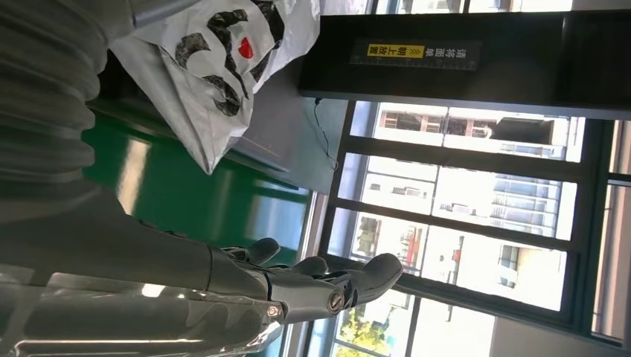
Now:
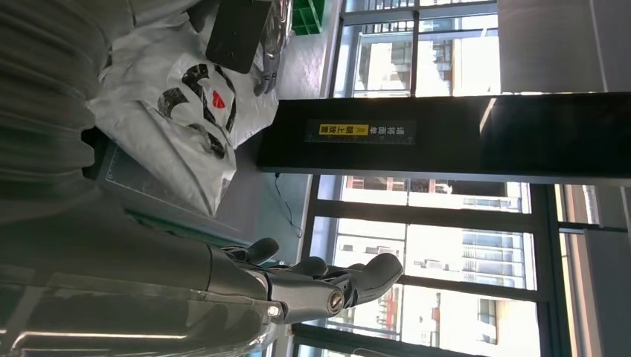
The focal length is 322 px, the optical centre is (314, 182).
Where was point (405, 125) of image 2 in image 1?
[467, 47]
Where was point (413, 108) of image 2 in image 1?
[478, 27]
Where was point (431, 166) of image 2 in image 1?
[491, 96]
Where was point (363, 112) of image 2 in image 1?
[420, 31]
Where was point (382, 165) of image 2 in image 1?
[436, 93]
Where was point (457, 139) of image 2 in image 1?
[528, 65]
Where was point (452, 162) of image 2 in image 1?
[517, 92]
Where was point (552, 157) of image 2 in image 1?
out of view
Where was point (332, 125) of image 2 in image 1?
[383, 45]
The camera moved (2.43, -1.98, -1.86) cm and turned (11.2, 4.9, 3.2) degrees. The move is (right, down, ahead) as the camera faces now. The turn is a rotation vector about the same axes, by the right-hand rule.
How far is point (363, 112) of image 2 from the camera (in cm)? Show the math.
Same point in image 1: (420, 31)
Lens distortion: small
Without the rotation = (420, 31) rotated by (-11.2, -4.9, -3.2) degrees = (378, 100)
Parallax in x = 378 - 363 = 15 px
Pixels from centre = 378 - 314 = 64 px
Depth = (focal length · move right - pixels from centre · move ahead) / parallax = (322 · 2.43 - 64 · (-1.86)) / 15 = (782.46 - (-119.04)) / 15 = 901.5 / 15 = 60.1 cm
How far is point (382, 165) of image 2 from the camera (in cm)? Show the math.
Same point in image 1: (436, 93)
Lens distortion: small
Without the rotation = (436, 93) rotated by (-11.2, -4.9, -3.2) degrees = (399, 154)
Parallax in x = 399 - 382 = 17 px
Pixels from centre = 399 - 314 = 85 px
Depth = (focal length · move right - pixels from centre · move ahead) / parallax = (322 · 2.43 - 85 · (-1.86)) / 17 = (782.46 - (-158.1)) / 17 = 940.56 / 17 = 55.3 cm
